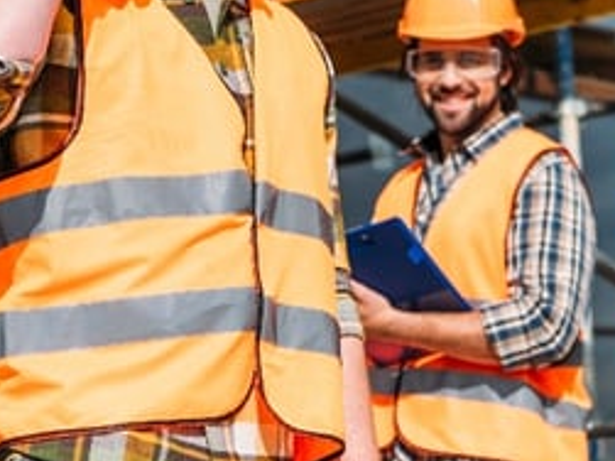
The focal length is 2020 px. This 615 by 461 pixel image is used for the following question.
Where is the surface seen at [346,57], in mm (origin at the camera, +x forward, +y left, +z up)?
(7230, -140, 620)

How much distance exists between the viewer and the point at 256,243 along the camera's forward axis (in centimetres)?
272

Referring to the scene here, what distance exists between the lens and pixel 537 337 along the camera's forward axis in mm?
4585

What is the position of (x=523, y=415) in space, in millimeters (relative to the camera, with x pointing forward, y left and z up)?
(4683, -501, -429)

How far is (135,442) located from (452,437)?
216 cm

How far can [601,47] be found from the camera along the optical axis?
31.2ft

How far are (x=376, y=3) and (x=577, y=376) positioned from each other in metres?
2.13

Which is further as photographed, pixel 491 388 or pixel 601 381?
pixel 601 381

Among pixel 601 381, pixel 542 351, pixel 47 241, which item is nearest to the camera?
pixel 47 241

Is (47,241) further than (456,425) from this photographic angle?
No

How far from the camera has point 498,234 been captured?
4.81 m

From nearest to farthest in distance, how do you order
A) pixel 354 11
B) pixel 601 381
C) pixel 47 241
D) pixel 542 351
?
pixel 47 241 → pixel 542 351 → pixel 354 11 → pixel 601 381

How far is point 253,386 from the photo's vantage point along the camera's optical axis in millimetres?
2677

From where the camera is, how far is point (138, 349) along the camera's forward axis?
8.43 ft

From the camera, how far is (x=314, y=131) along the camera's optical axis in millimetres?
2893

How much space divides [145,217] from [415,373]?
224cm

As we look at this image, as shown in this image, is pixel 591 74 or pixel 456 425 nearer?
pixel 456 425

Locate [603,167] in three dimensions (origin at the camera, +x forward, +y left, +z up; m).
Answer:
(9.59, -1.42, 0.30)

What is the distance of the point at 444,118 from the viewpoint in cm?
507

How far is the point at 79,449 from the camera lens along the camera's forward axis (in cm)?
254

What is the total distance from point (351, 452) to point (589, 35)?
22.0 ft

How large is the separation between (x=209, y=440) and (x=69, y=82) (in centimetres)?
50

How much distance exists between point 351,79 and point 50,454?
6.17 meters
